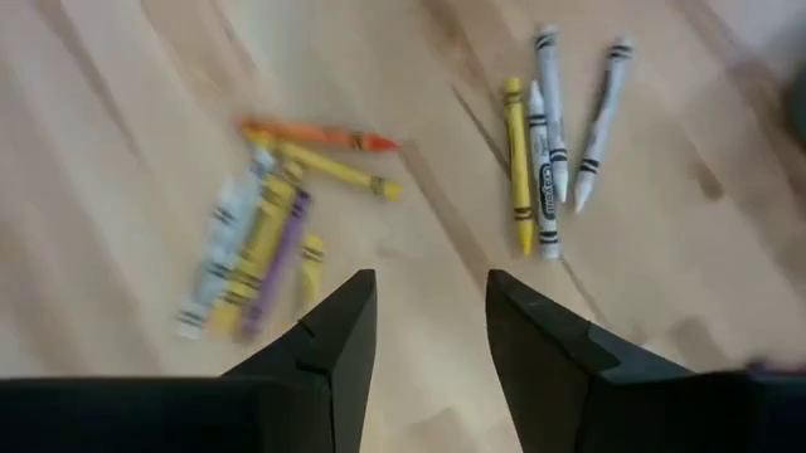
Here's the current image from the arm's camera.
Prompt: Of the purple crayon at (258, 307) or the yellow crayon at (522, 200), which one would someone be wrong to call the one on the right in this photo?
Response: the purple crayon

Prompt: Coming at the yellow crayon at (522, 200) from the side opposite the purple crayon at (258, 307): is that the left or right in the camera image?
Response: right

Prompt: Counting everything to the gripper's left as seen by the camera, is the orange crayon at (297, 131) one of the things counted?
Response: yes

